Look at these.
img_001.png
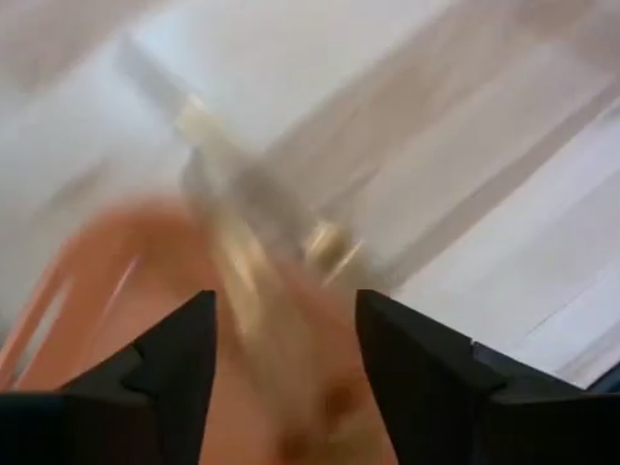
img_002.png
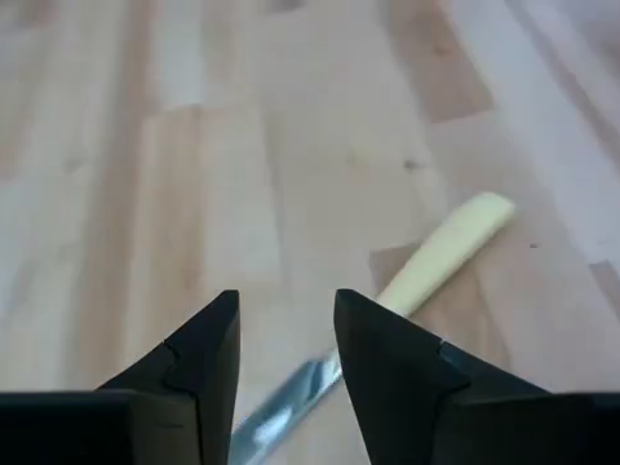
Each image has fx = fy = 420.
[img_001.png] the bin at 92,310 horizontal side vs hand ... Left
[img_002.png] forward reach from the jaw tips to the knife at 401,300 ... 7.3 centimetres
